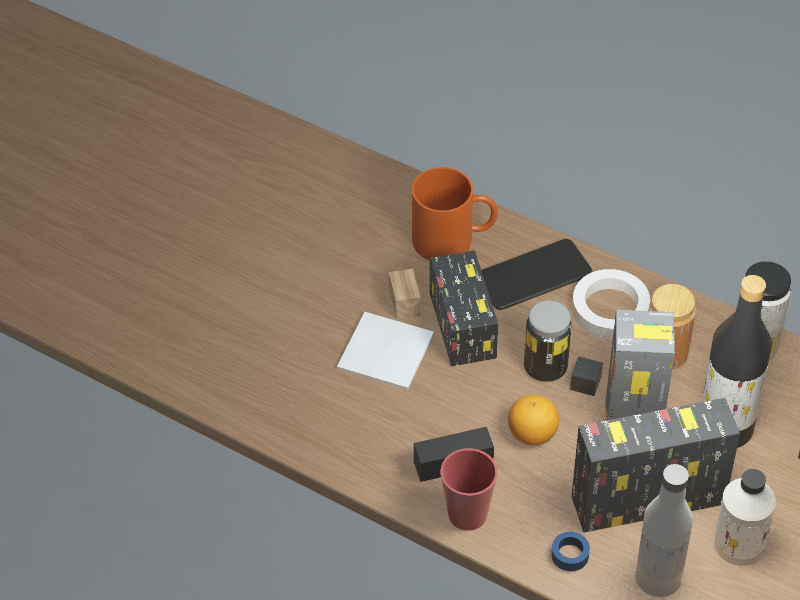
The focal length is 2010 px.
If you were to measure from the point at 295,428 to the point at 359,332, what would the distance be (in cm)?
18.3

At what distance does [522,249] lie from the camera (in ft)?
9.653

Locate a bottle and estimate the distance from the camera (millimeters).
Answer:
[741, 359], 2565 millimeters

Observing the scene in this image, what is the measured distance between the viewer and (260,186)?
302.7 cm

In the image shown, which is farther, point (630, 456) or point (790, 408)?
point (790, 408)

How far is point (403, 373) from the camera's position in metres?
2.791

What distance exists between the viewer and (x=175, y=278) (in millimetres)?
2913

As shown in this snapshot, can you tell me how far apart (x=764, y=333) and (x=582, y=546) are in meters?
0.360

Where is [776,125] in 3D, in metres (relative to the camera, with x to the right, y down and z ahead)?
(0.759, -0.352, 4.053)

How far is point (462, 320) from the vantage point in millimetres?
2756

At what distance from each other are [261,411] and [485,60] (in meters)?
1.607

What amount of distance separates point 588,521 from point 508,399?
23.9 cm

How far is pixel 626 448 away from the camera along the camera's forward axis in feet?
8.257

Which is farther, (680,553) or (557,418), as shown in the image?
(557,418)

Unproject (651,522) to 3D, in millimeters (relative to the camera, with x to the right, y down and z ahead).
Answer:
(308, 273, 2463)

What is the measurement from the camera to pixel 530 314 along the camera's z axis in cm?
271.8

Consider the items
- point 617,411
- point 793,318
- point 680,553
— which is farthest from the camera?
point 793,318

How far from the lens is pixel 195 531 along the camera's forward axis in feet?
11.310
